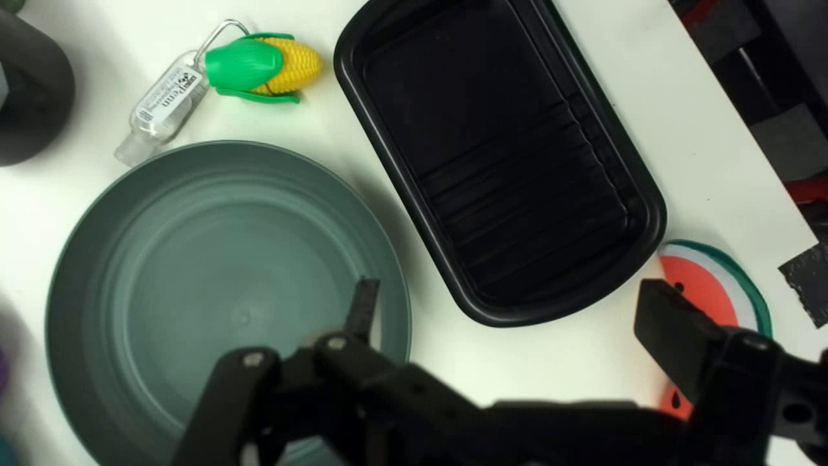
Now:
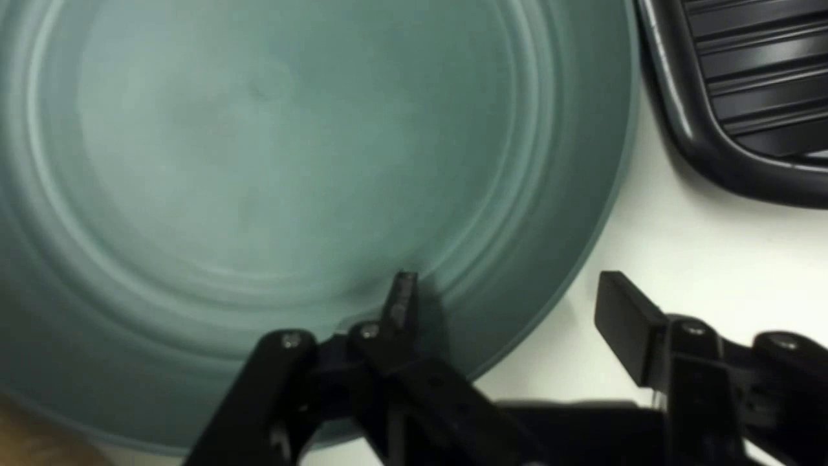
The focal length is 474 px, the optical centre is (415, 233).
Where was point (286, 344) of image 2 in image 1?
on the gripper
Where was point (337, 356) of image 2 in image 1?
on the gripper
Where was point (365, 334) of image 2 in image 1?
on the gripper
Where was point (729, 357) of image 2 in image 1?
on the gripper
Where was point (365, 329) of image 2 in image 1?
on the gripper
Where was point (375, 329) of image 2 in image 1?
on the gripper
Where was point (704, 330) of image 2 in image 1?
on the gripper
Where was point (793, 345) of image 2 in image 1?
on the gripper
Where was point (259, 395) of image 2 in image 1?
on the gripper
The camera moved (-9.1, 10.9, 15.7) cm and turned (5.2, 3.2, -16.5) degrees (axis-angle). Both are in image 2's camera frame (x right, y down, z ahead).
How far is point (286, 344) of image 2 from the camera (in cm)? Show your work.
Match in image 1: it moves with the camera, so can't triangulate
Estimated depth ≈ 11.2 cm
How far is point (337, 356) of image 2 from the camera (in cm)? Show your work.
Match in image 1: it moves with the camera, so can't triangulate
Estimated depth ≈ 11.7 cm
